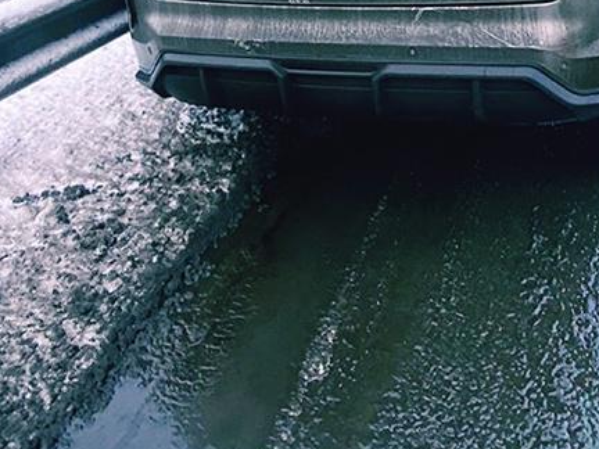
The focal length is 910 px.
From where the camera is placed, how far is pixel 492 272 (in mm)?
3060

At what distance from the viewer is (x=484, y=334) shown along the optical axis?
8.95 ft

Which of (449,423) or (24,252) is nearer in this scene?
(449,423)

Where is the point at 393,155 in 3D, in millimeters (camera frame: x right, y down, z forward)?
(423, -310, 4051)

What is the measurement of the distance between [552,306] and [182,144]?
1921 millimetres

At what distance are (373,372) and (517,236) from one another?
999mm

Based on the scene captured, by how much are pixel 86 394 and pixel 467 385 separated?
3.36 ft

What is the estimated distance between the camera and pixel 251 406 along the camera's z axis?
2.47 m

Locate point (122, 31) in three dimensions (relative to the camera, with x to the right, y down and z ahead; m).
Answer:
(-0.82, -0.91, 4.29)

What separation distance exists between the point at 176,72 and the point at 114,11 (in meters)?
1.14

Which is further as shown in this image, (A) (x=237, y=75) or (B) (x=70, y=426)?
(A) (x=237, y=75)

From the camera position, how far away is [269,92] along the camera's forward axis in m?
3.22

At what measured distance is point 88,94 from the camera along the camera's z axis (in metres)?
4.74

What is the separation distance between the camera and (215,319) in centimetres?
286

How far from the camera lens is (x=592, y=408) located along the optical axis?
239 cm

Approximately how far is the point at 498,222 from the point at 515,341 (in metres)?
0.80

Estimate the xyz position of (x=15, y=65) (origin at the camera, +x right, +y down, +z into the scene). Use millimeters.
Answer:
(-1089, -620, 3585)

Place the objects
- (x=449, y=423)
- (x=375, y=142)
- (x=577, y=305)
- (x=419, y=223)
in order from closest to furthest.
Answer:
(x=449, y=423), (x=577, y=305), (x=419, y=223), (x=375, y=142)

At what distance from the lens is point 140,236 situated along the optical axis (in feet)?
10.8

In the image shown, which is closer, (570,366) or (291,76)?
(570,366)

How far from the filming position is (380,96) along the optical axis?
9.94 ft

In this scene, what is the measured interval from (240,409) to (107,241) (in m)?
1.04

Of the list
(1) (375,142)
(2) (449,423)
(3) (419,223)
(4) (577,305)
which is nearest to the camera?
(2) (449,423)
